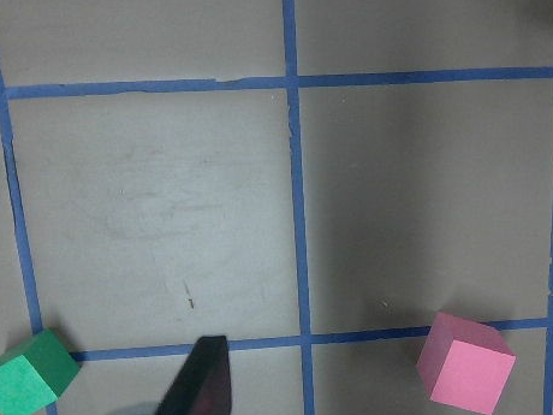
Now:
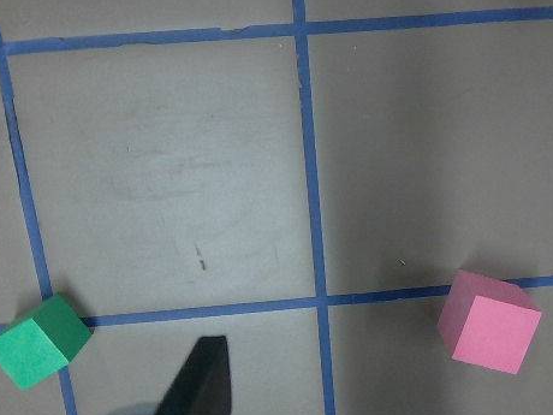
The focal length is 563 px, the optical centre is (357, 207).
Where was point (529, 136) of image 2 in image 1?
[507, 187]
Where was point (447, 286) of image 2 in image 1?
[427, 327]
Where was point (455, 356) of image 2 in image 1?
[433, 396]
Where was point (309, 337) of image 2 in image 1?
[293, 374]
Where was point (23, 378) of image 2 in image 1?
[11, 413]
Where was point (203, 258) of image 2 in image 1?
[192, 296]
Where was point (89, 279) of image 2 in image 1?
[79, 315]
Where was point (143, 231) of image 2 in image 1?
[134, 270]
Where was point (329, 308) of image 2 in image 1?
[313, 347]
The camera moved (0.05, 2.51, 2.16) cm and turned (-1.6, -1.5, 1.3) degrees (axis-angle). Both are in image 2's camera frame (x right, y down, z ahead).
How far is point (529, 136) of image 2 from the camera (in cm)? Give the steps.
Same point in image 1: (507, 187)
Lens distortion: small
Without the rotation = (507, 187) rotated by (1.6, 1.5, -1.3) degrees = (522, 167)
Disparity in y = 167 - 136 = 31 px
Pixels from centre = 167 - 207 = -40 px
Depth = (focal length * move down - pixels from centre * move ahead) / disparity = (563 * 2.51 - (-40) * 2.16) / 31 = (1413.13 - (-86.4)) / 31 = 1499.53 / 31 = 48.4 cm
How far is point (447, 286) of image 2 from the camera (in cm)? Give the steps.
Same point in image 1: (427, 327)
Lens distortion: small
Without the rotation = (427, 327) rotated by (1.6, 1.5, -1.3) degrees = (444, 309)
Disparity in y = 309 - 286 = 23 px
Pixels from centre = 309 - 207 = 102 px
Depth = (focal length * move down - pixels from centre * move ahead) / disparity = (563 * 2.51 - 102 * 2.16) / 23 = (1413.13 - 220.32) / 23 = 1192.81 / 23 = 51.9 cm
